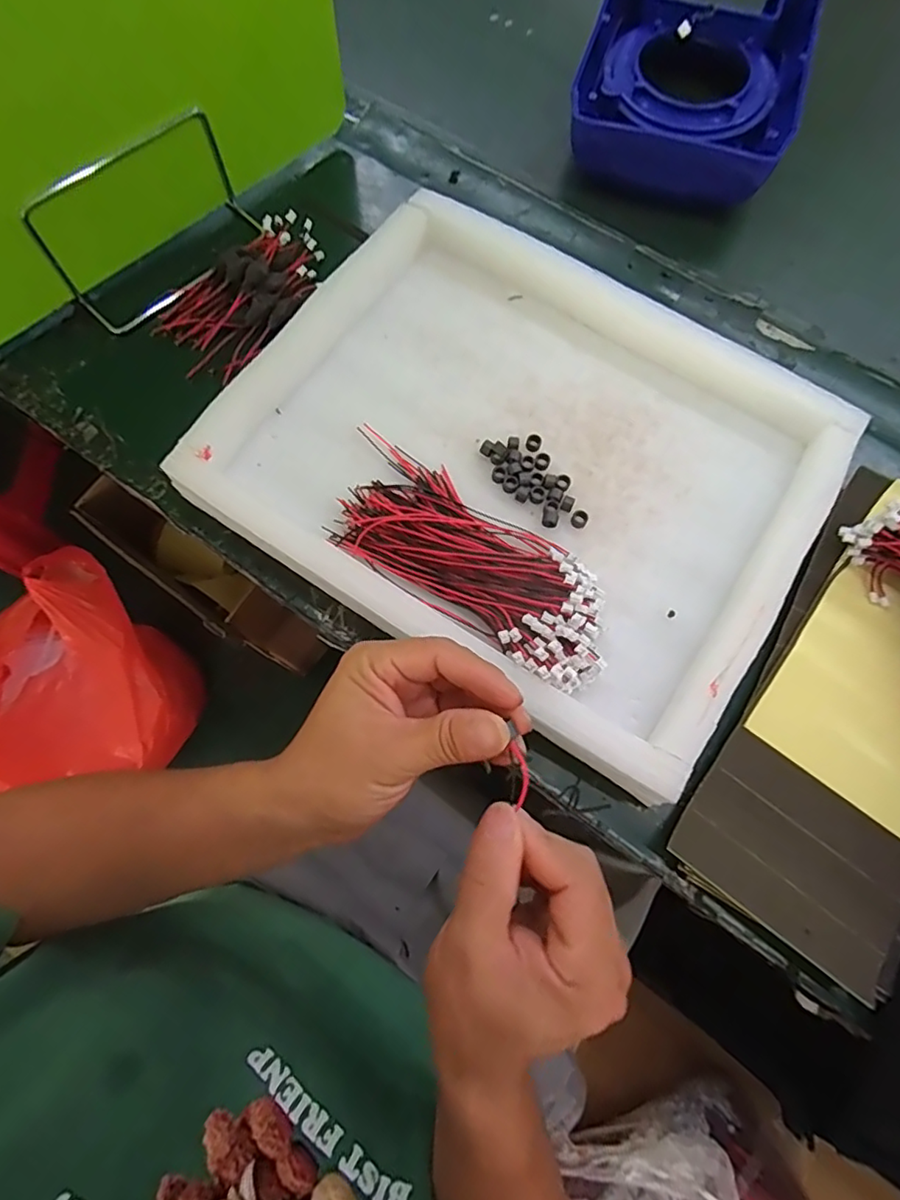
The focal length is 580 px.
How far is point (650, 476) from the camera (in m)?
0.36
